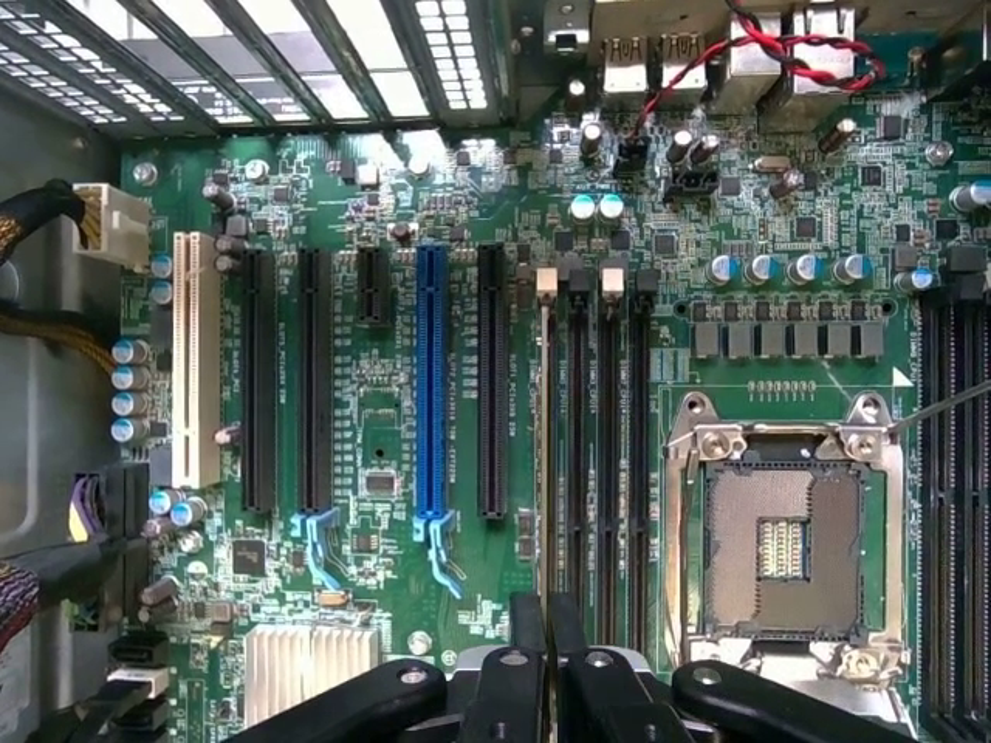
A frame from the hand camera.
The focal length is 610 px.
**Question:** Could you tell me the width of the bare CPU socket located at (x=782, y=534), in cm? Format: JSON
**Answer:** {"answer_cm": 4.9}

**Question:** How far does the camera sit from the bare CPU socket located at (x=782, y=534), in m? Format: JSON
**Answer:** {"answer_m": 0.200}

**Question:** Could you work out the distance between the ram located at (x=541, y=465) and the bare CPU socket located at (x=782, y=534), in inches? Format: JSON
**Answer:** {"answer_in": 3.3}

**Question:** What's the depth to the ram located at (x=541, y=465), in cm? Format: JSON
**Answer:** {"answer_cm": 20.6}

